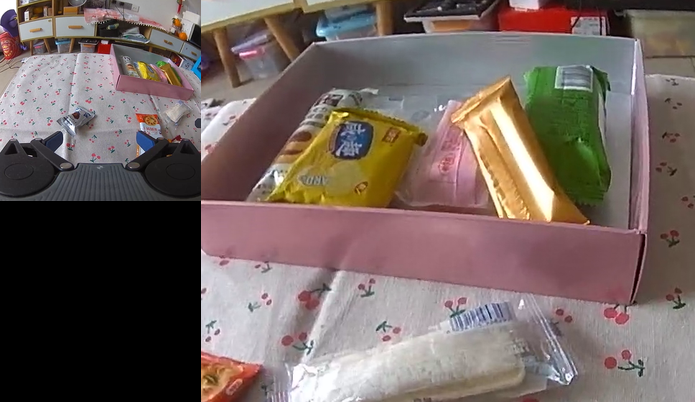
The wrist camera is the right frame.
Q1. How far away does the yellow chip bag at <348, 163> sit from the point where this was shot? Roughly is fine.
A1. 27 cm

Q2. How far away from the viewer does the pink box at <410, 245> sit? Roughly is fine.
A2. 24 cm

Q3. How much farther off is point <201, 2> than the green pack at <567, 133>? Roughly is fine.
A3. 88 cm

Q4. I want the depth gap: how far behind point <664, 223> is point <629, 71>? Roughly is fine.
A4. 9 cm

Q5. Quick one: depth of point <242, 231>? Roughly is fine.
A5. 27 cm

